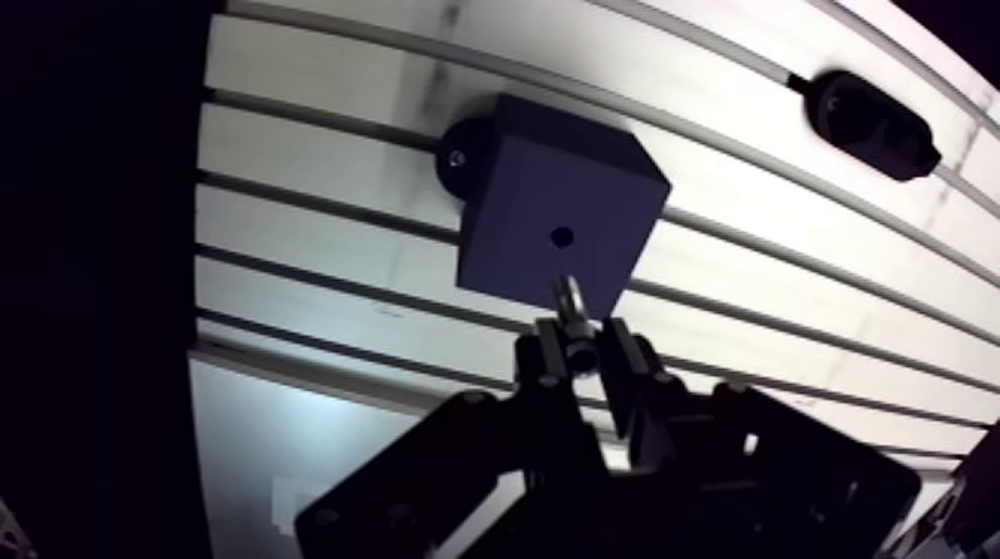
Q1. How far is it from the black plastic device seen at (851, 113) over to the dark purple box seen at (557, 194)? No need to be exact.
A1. around 19 cm

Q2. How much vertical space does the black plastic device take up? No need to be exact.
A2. around 4 cm

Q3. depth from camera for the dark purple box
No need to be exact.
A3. around 23 cm

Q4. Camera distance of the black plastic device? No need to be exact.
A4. around 26 cm

